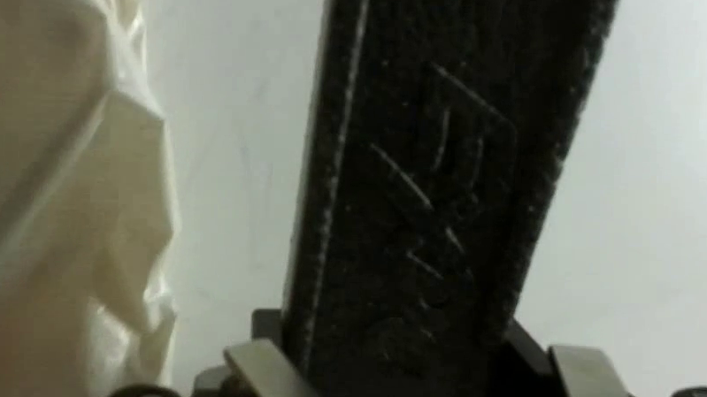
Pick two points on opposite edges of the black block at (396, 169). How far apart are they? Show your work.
True span ≈ 5.3 cm
Edges: (308, 142), (545, 215)
Span in the image = sqrt((545 - 308)^2 + (215 - 142)^2) = 248 px
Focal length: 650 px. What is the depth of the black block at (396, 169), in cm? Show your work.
Distance = focal length * true span / span in the image = 650 * 5.3 / 248 = 13.9 cm
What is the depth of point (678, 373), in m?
0.320
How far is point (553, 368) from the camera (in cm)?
13.3
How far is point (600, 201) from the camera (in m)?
0.280
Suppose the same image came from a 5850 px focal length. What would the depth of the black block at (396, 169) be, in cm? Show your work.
Distance = focal length * true span / span in the image = 5850 * 5.3 / 248 = 125.0 cm
